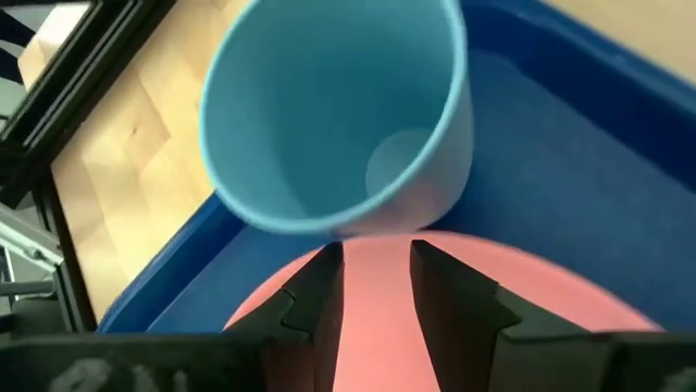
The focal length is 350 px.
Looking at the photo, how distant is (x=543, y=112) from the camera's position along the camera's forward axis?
0.15 metres

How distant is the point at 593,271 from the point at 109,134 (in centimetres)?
36.3

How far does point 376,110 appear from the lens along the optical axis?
0.16 metres

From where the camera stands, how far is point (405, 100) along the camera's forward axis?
0.15m

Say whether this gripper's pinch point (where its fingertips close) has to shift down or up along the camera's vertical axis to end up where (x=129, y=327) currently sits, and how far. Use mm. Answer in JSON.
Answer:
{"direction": "down", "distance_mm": 68}

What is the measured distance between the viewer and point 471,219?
0.513 ft

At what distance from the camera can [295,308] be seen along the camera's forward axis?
0.206 ft

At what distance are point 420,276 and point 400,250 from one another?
2.48 inches

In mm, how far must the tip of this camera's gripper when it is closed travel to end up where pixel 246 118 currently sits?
64

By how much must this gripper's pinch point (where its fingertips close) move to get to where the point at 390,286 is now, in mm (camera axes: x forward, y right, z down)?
(48, 9, 22)

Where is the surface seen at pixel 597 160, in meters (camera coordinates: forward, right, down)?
(0.139, 0.100, -0.014)

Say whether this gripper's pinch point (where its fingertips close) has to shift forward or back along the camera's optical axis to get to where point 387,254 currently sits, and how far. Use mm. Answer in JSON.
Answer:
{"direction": "forward", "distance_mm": 51}

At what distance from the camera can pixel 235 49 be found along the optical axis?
109 millimetres

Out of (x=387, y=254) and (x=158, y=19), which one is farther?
(x=158, y=19)

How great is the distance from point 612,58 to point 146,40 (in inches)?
13.29

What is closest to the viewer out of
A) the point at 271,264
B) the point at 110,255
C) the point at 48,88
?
the point at 271,264

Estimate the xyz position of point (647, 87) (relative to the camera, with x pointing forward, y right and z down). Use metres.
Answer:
(0.121, 0.104, -0.038)

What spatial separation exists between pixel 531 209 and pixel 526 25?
0.253 feet

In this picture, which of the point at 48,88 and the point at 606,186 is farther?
the point at 48,88

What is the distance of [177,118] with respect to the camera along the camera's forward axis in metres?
0.27

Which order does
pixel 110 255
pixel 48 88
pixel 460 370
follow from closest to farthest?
pixel 460 370 → pixel 110 255 → pixel 48 88

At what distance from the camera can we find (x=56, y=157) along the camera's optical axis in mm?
343

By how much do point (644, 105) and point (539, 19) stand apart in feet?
0.17

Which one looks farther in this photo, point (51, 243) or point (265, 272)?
point (51, 243)

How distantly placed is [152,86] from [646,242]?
0.33m

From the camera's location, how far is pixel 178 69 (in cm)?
27.9

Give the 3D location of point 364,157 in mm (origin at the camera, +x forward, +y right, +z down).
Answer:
(172, 8, -19)
